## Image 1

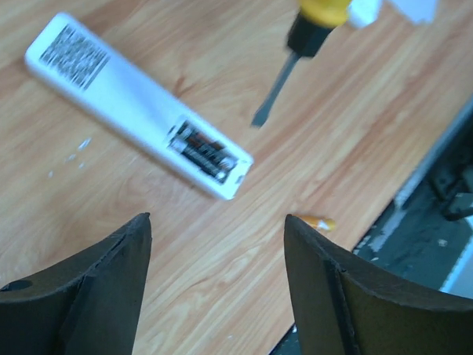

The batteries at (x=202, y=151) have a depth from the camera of 8.8 inches.
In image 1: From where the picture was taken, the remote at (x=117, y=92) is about 7.7 inches away.
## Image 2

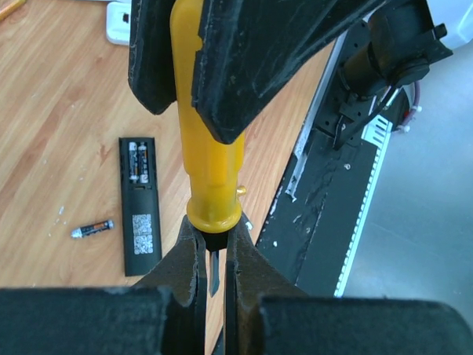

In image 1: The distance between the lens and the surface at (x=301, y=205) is 11.2 inches.
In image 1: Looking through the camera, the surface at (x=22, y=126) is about 7.5 inches away.
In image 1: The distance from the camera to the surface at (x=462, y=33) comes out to 15.6 inches.
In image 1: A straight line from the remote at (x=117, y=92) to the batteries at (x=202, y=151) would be 2.5 inches long.
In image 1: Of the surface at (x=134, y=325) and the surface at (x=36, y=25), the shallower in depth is the surface at (x=134, y=325).
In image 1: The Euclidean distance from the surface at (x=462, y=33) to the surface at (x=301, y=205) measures 11.7 inches.
